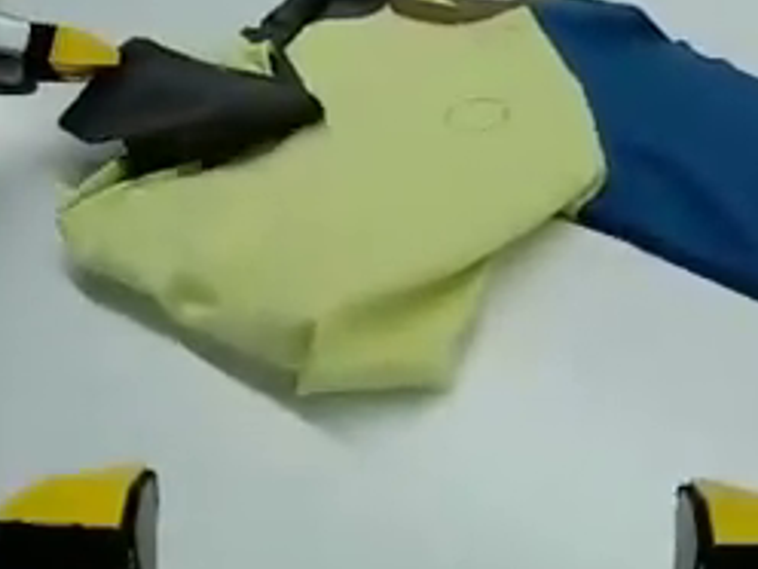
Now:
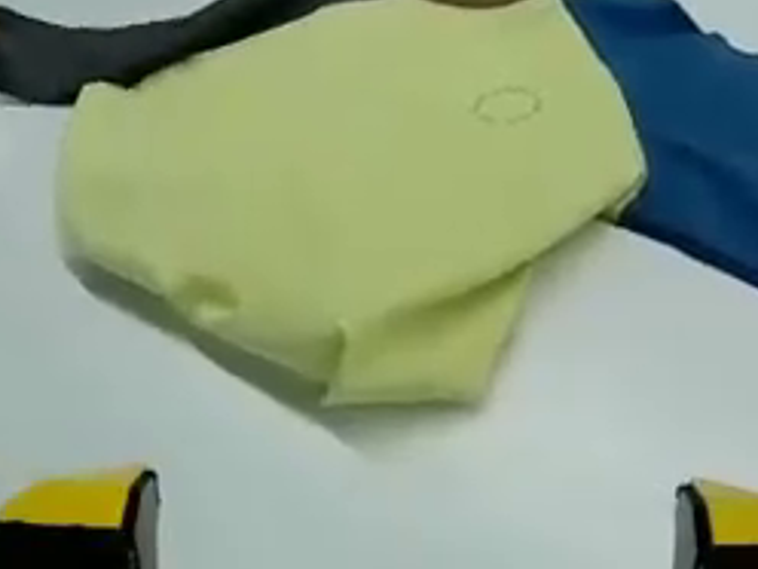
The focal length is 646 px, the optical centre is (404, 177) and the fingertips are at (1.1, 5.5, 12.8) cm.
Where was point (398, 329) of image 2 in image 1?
[365, 321]
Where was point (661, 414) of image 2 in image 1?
[625, 403]
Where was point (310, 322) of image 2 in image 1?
[284, 317]
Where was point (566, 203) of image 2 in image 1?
[528, 202]
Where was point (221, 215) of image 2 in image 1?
[205, 221]
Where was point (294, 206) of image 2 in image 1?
[274, 212]
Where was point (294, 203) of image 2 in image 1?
[274, 210]
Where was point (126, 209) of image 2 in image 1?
[119, 218]
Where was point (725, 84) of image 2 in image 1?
[689, 88]
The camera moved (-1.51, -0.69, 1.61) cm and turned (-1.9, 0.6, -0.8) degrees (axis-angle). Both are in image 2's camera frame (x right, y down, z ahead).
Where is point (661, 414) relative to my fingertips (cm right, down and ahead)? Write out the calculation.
In image 1: (625, 403)
Lens distortion: too large to triangulate
Depth ≈ 17.8 cm
Right of the camera ≈ 7.9 cm
Down from the camera ≈ 7.3 cm
From the fingertips = (right, down, depth) − fingertips = (7.9, 7.3, 17.8) − (1.1, 5.5, 12.8) = (6.8, 1.8, 5.0) cm
Would closing now pinch that exact spot? no
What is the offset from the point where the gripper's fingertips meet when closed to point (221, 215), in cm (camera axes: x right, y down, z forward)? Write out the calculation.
In image 1: (205, 221)
Lens distortion: small
With the camera's turn undone = (205, 221) rotated by (1.9, -0.6, 0.8) degrees = (197, 197)
Disparity in x = 197 − 221 = -24 px
Pixels from centre = 197 − 404 = -207 px
Depth = (focal length × move right − pixels from centre × move ahead) ÷ disparity = (646 × (-1.51) − (-207) × 1.61) ÷ (-24) = (-975.46 − (-333.27)) ÷ (-24) = -642.19 ÷ (-24) = 26.8 cm
Right of the camera ≈ -7.8 cm
Down from the camera ≈ 1.6 cm
From the fingertips = (right, down, depth) − fingertips = (-7.8, 1.6, 26.8) − (1.1, 5.5, 12.8) = (-8.9, -3.9, 14.0) cm
Would closing now pinch that exact spot? no
